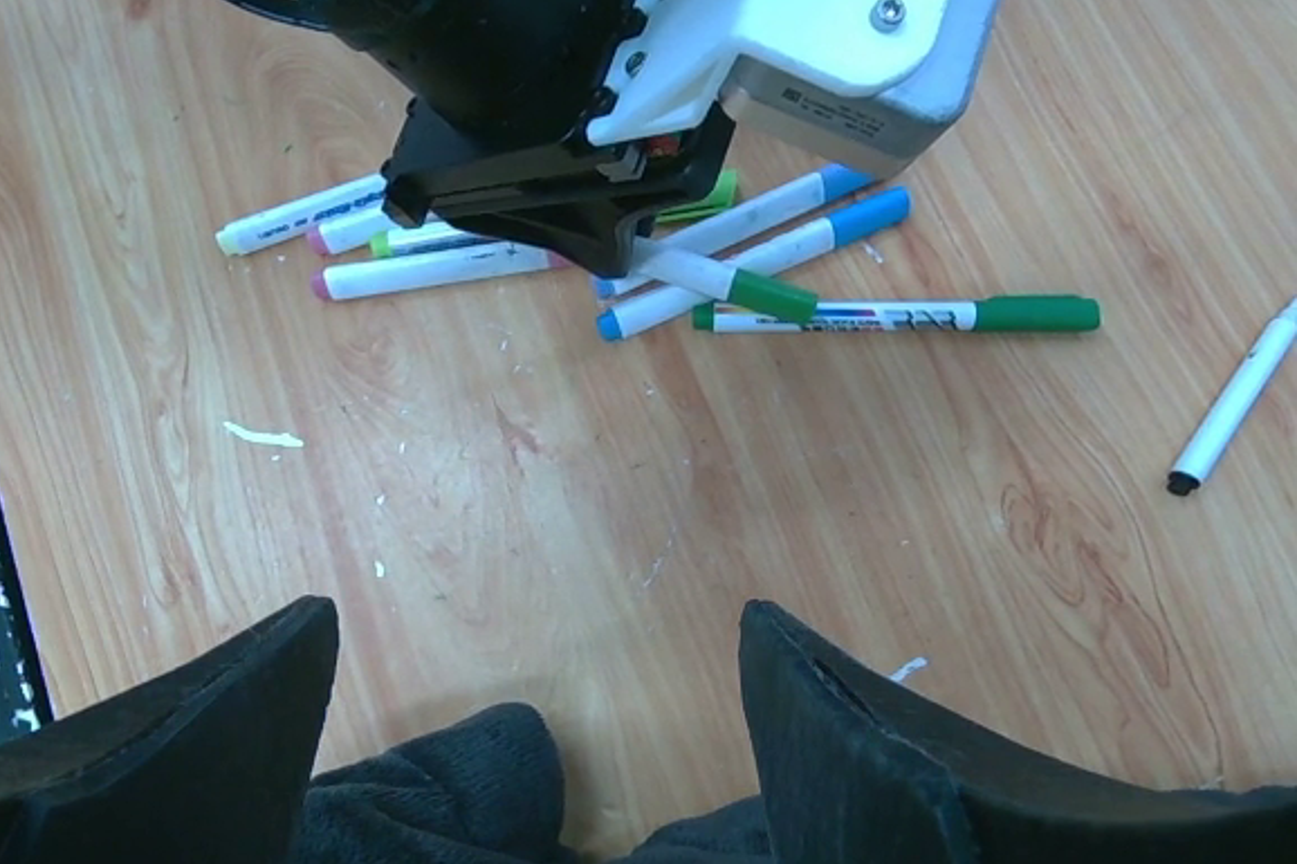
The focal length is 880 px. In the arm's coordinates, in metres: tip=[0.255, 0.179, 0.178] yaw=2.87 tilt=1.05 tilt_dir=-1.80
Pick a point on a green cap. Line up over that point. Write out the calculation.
Green cap: at (999, 313)
Spot straight below the gripper: (588, 648)
Gap right in the image ~ 0.146 m
Gap up in the image ~ 0.116 m
Image right, in the arm's axes = (cos(yaw), sin(yaw)) = (cos(2.87), sin(2.87)) = (-0.963, 0.268)
Image up, in the arm's axes = (-sin(yaw), cos(yaw)) = (-0.268, -0.963)
Move = gap right * image right + gap up * image up = 0.146 * (-0.963, 0.268) + 0.116 * (-0.268, -0.963) = (-0.172, -0.073) m
New position = tip + move = (0.255, 0.179) + (-0.172, -0.073) = (0.083, 0.106) m
Length of the move = sqrt((-0.172)**2 + (-0.073)**2) = 0.187 m
Lined up to begin with (within 0.02 m)? 0.187 >= 0.02, so no
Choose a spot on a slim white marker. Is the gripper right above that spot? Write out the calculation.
Slim white marker: at (1235, 402)
Spot straight below the gripper: (588, 648)
Gap right in the image ~ 0.223 m
Gap up in the image ~ 0.082 m
Image right, in the arm's axes = (cos(yaw), sin(yaw)) = (cos(2.87), sin(2.87)) = (-0.963, 0.268)
Image up, in the arm's axes = (-sin(yaw), cos(yaw)) = (-0.268, -0.963)
Move = gap right * image right + gap up * image up = 0.223 * (-0.963, 0.268) + 0.082 * (-0.268, -0.963) = (-0.237, -0.019) m
New position = tip + move = (0.255, 0.179) + (-0.237, -0.019) = (0.018, 0.160) m
Length of the move = sqrt((-0.237)**2 + (-0.019)**2) = 0.238 m
Lined up (within 0.02 m)? 0.238 >= 0.02, so no
